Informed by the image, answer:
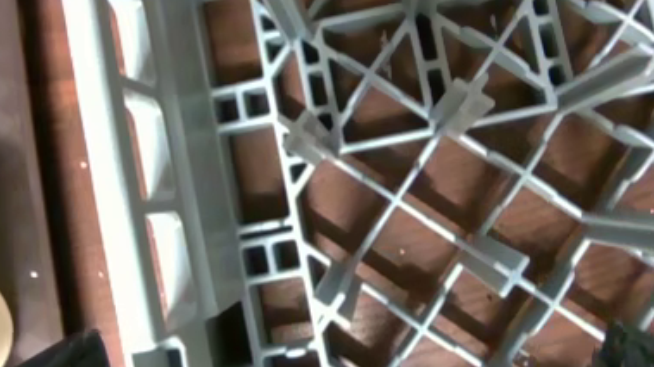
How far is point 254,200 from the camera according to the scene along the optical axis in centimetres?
25.4

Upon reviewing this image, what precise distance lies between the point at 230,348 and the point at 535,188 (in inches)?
5.59

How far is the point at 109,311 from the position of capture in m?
0.264

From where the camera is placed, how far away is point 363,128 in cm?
24.8

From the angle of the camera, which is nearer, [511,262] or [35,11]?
[511,262]

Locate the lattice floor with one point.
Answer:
[487,123]

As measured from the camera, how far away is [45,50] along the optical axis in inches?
10.62

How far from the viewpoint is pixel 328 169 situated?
253mm

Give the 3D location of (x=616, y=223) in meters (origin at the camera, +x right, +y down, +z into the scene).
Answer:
(0.103, 0.014, 0.197)

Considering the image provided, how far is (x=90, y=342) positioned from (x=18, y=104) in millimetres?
216

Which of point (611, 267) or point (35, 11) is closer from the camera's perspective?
point (611, 267)

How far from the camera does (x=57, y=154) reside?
0.879ft

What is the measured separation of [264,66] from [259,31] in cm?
1.5

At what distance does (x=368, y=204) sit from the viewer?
251 mm

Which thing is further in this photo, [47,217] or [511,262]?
[47,217]

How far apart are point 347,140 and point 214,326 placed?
9.6 cm

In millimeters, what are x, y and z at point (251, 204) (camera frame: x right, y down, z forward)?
(-34, 9, 254)

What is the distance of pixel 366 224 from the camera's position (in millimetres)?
252
